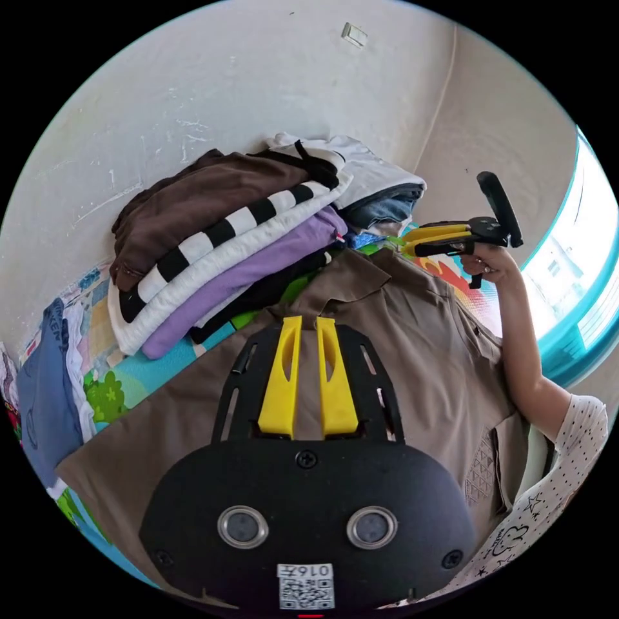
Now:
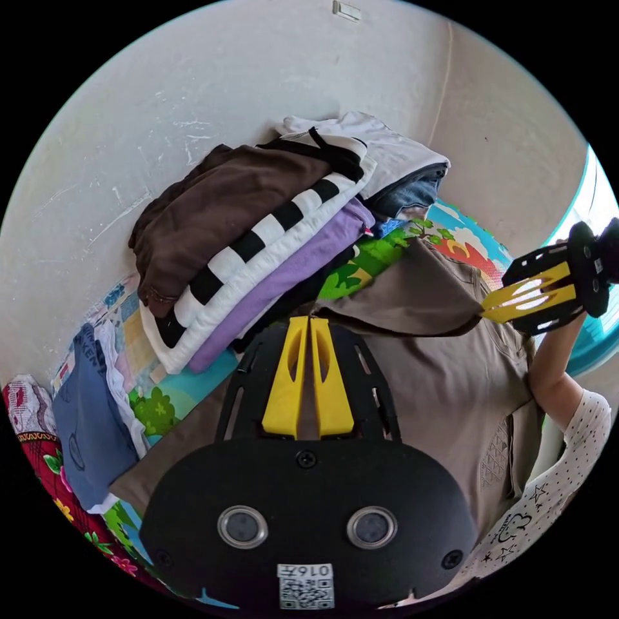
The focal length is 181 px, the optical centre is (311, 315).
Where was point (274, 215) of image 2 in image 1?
[249, 208]
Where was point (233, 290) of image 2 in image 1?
[197, 272]
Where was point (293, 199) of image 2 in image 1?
[269, 197]
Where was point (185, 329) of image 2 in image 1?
[145, 304]
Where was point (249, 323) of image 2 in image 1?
[210, 311]
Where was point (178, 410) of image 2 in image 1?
[128, 398]
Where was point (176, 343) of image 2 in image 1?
[134, 318]
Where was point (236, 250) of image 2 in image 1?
[208, 235]
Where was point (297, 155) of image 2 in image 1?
[280, 162]
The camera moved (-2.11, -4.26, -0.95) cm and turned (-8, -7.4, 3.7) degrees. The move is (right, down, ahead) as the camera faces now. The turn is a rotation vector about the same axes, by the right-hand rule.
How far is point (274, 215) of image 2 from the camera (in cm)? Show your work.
In image 1: (249, 208)
Lens distortion: too large to triangulate
Estimated depth ~ 22.1 cm
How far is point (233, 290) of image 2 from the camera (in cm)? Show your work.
In image 1: (197, 272)
Lens distortion: too large to triangulate
Estimated depth ~ 22.1 cm
